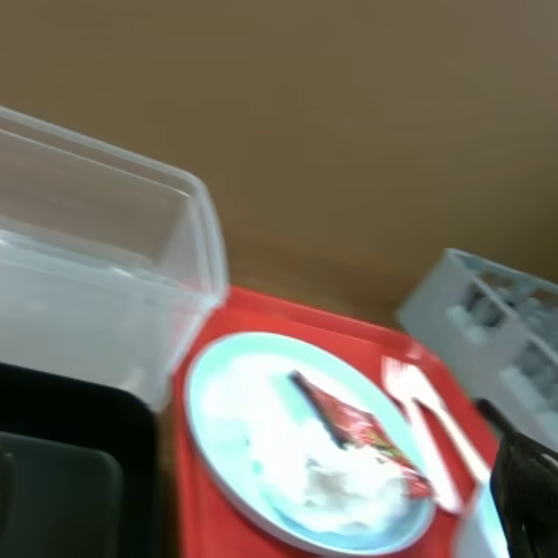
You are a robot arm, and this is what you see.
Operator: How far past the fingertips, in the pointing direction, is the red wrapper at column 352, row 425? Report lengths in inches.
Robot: Around 8.6 in to go.
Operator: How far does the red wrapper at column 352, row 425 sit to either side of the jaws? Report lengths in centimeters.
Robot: Maybe 7.4 cm to the right.
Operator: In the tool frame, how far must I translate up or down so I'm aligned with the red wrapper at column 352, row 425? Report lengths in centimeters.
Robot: Move the gripper 18.9 cm down.
